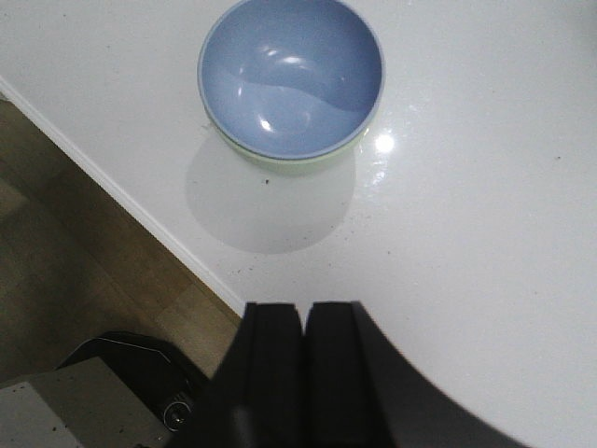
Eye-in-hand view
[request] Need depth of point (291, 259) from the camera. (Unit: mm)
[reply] It's about 355 mm away.
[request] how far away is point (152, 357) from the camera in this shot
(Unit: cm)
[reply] 94.6 cm from the camera.
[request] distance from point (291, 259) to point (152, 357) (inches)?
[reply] I get 27.9 in.
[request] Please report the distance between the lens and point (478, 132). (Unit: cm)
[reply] It's about 40.0 cm away.
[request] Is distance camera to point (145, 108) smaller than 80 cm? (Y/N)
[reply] Y
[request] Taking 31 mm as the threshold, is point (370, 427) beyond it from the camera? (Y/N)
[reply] Y
